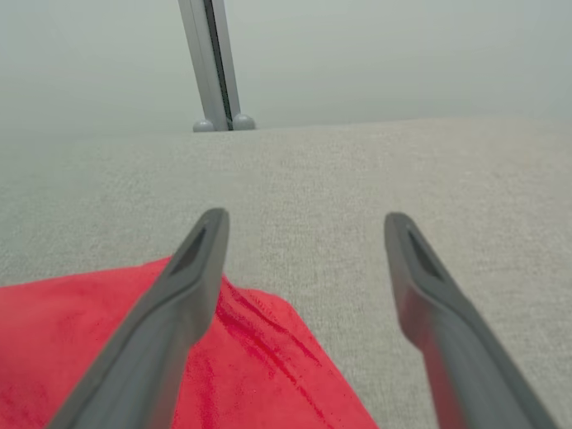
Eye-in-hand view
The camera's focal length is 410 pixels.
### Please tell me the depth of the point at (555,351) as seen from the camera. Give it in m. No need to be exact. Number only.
0.19

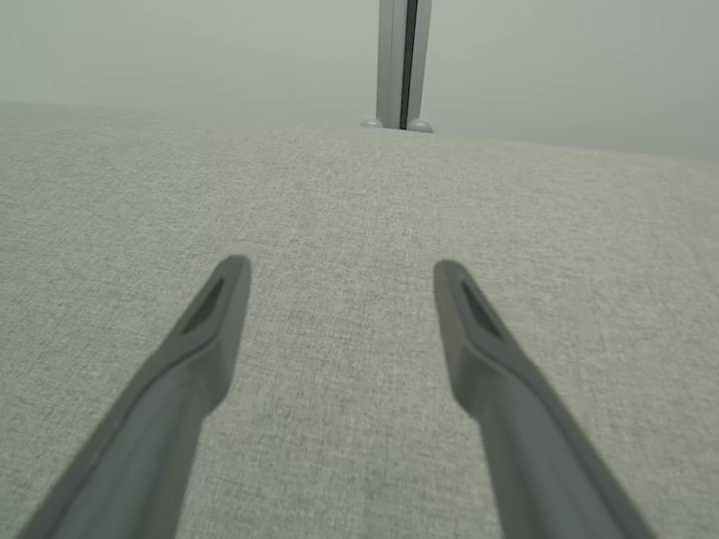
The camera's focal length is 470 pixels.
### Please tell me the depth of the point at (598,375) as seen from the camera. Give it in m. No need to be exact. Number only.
0.19

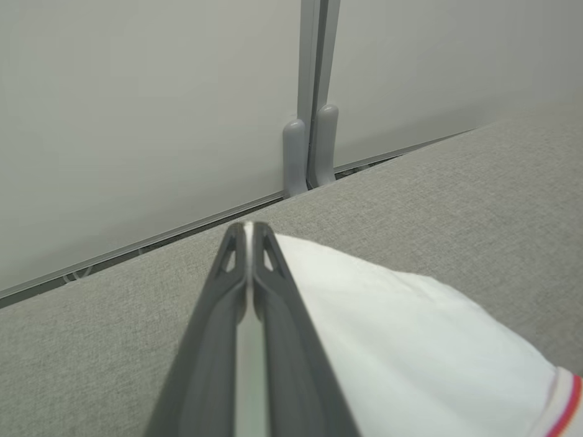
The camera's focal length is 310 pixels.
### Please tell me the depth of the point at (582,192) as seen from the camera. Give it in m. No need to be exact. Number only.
0.24

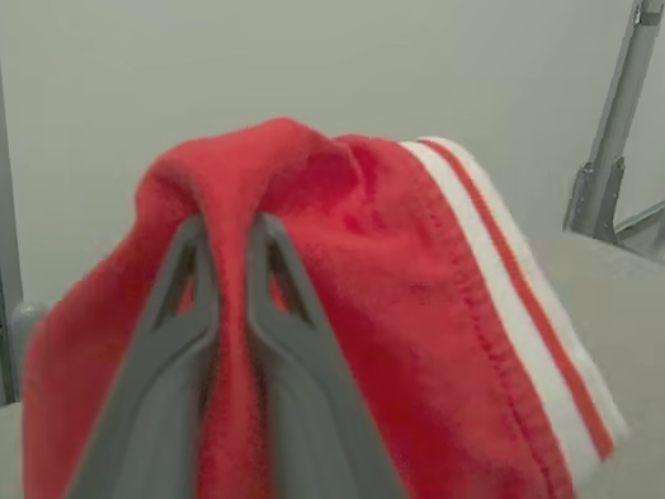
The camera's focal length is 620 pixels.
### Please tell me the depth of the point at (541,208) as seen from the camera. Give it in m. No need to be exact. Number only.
1.17

